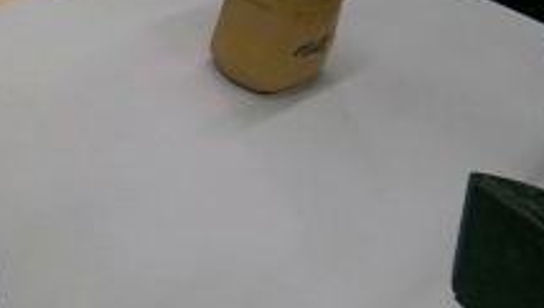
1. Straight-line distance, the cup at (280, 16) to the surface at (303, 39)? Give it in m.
about 0.024 m
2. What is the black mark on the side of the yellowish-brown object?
It looks like handwriting
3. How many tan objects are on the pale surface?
Just one
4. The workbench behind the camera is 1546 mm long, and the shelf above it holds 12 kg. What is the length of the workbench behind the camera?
1546 mm
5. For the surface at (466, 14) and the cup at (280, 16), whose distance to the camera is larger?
the surface at (466, 14)
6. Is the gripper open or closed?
It can't be told for sure, because not enough of the gripper is in view.
